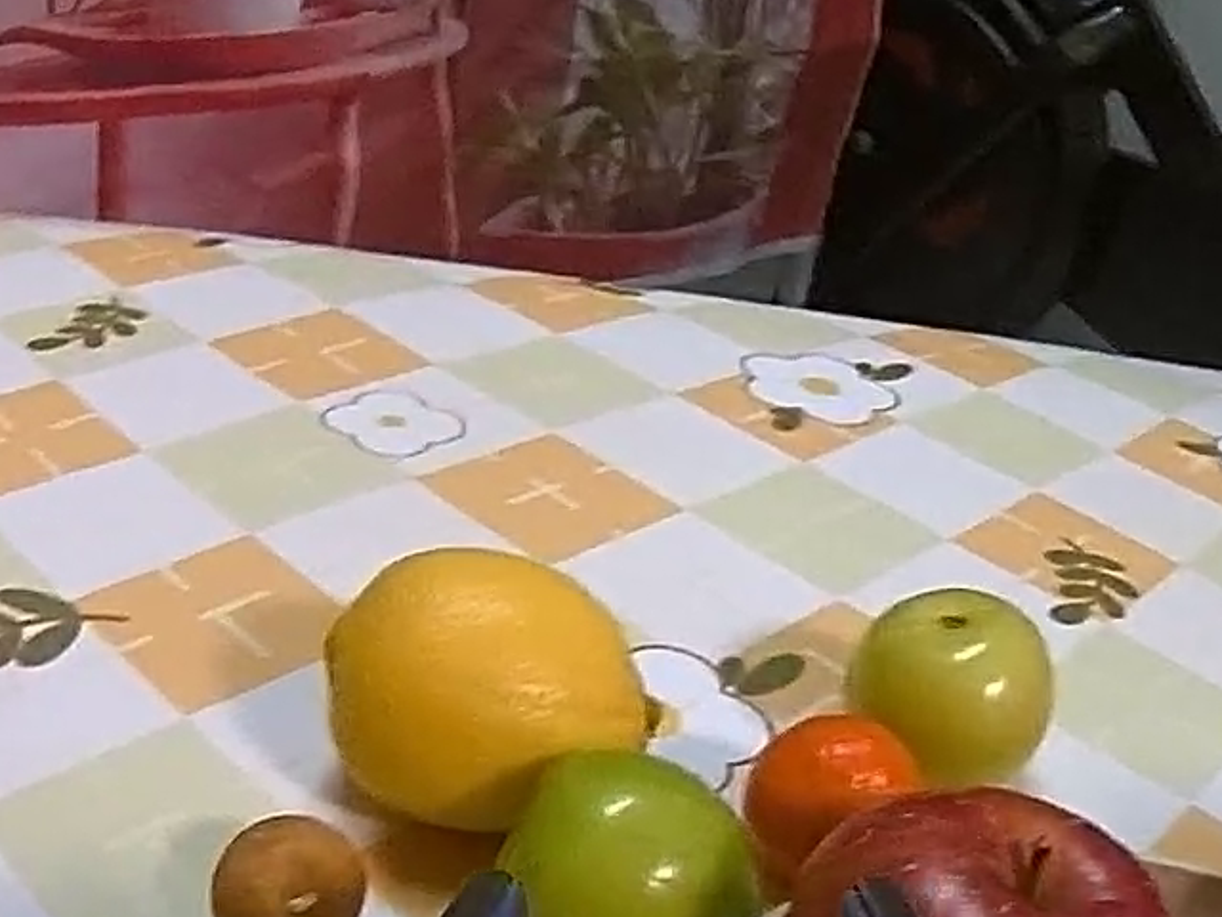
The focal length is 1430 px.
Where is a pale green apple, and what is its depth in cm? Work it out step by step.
Pixel: (953, 681)
Edges: (887, 607), (1031, 760)
Size in pixels = √((1031 - 887)² + (760 - 607)²) = 210 px
Real size ≈ 4.8 cm
Distance = focal length · real size / size in pixels = 1430 · 4.8 / 210 = 32.7 cm
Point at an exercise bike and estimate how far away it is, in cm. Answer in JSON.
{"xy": [1156, 90], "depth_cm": 129.5}
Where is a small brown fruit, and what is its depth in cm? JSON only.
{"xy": [289, 891], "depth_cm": 24.4}
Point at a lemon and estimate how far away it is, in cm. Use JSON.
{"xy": [485, 686], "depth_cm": 26.8}
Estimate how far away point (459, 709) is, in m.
0.267
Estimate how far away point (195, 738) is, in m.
0.305
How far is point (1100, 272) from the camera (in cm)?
143.5
